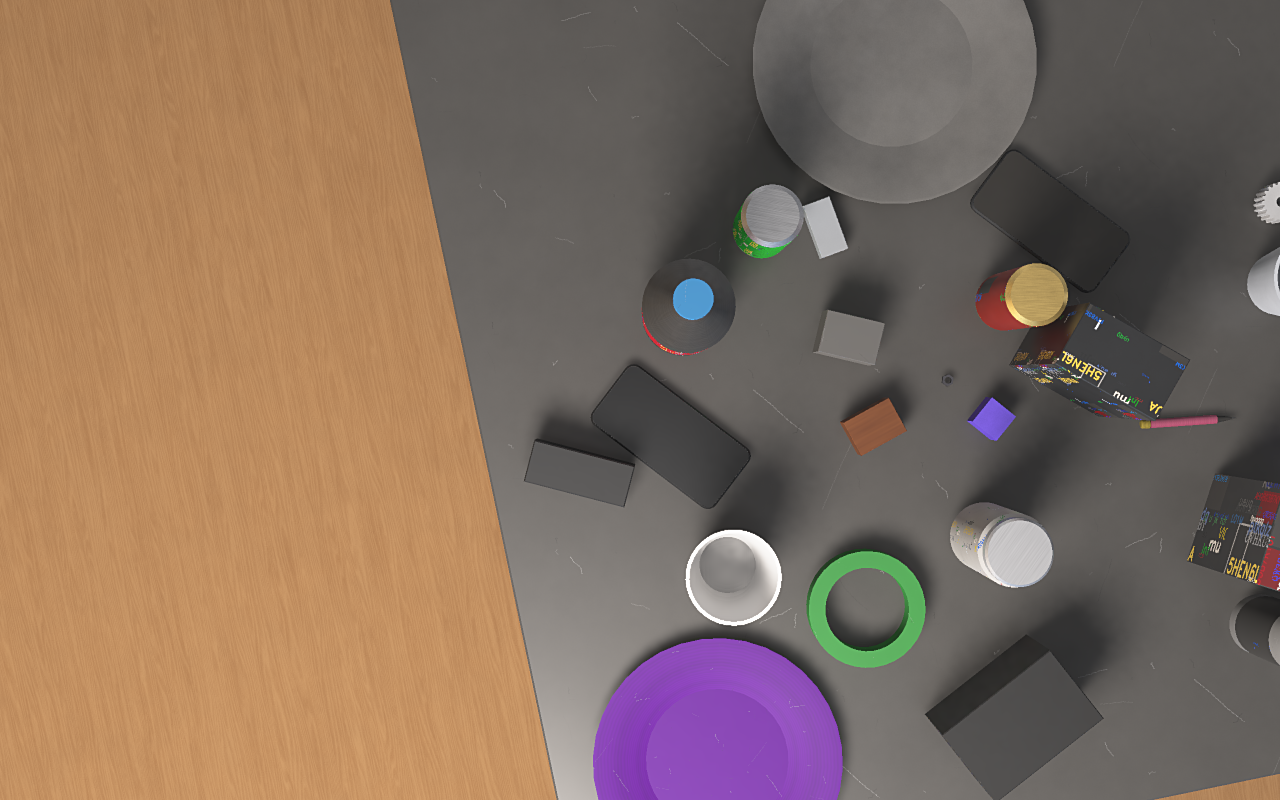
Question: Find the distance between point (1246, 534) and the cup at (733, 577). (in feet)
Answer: 1.5 ft.

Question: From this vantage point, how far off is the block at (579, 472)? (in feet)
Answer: 4.9 ft.

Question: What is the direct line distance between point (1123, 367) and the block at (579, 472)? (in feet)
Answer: 1.6 ft.

